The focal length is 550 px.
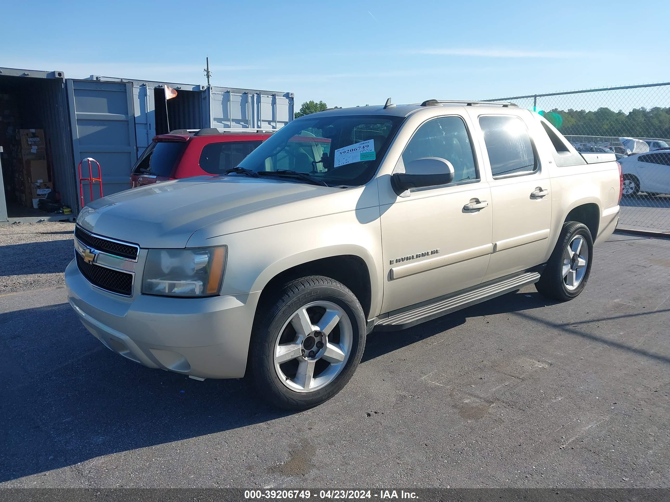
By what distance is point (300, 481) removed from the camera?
9.14 feet

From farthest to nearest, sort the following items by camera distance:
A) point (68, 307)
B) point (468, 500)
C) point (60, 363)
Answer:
1. point (68, 307)
2. point (60, 363)
3. point (468, 500)

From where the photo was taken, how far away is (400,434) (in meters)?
3.22

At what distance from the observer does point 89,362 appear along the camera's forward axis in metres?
4.18

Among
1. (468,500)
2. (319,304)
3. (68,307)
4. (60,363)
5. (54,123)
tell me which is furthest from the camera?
(54,123)

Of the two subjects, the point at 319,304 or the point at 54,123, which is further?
the point at 54,123

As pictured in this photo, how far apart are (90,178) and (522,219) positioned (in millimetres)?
8603

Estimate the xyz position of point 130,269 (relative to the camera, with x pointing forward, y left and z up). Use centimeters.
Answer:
(311, 117, -10)

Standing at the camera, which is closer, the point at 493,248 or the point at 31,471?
the point at 31,471

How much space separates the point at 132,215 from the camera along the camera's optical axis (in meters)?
3.30

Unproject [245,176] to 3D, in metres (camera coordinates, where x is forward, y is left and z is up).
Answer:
(4.32, 0.71, 0.59)

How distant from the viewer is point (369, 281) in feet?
12.1

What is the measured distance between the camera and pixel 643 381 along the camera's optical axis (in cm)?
393

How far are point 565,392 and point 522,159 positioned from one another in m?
2.12

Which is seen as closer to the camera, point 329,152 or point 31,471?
point 31,471

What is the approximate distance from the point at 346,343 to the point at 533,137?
2.81m

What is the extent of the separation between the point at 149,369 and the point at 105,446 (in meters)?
1.01

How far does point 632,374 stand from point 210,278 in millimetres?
3164

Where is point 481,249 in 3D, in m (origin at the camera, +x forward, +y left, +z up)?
(4.40, -1.18, 0.02)

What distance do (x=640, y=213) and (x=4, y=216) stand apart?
13962 mm

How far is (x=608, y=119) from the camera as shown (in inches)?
427

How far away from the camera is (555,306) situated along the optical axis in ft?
18.5

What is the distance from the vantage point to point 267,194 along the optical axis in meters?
3.51
